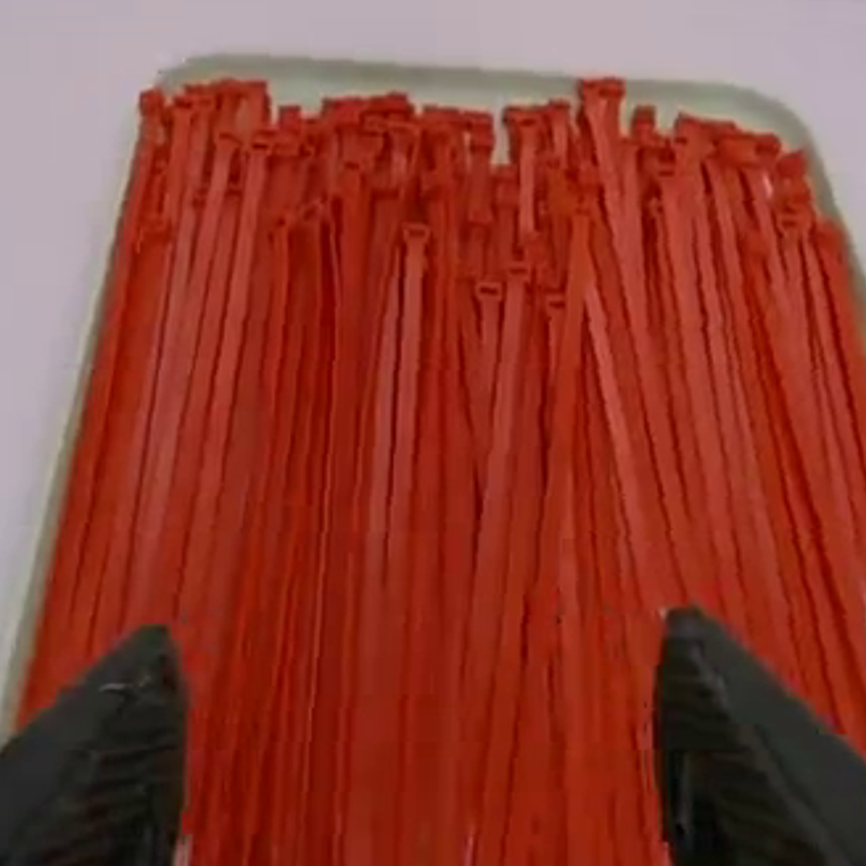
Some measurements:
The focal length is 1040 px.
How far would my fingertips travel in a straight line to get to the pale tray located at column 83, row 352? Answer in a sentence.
The gap from the gripper tips to the pale tray located at column 83, row 352 is around 24.5 cm.
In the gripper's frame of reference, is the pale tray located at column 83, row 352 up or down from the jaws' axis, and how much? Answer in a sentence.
The up/down offset of the pale tray located at column 83, row 352 from the tool axis, in the tool frame, is 8.2 cm down.
